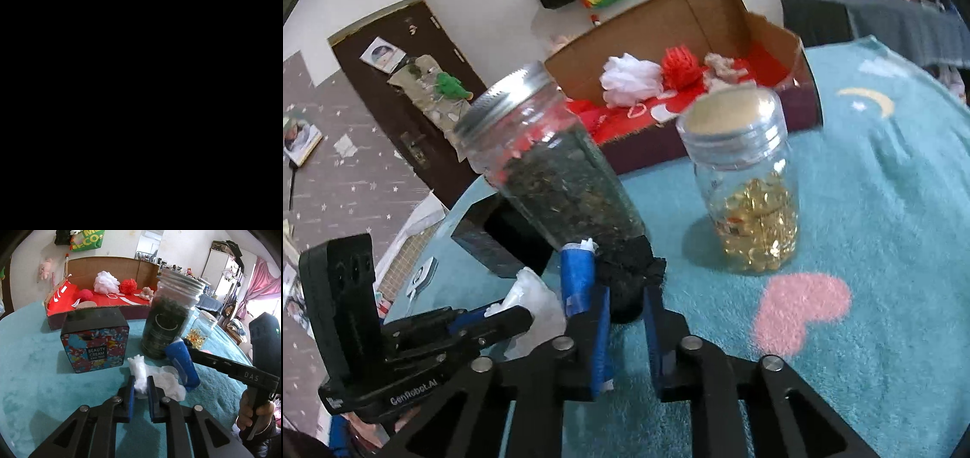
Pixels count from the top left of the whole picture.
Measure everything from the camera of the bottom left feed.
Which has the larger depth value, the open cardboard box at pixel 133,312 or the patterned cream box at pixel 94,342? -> the open cardboard box
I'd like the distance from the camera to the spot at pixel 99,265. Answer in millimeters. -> 277 mm
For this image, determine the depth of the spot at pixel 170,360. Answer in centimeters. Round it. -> 15 cm
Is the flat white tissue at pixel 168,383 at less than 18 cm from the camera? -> yes
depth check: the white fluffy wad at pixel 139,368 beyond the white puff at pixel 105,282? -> no
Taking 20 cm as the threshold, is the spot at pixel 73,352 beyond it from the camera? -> no
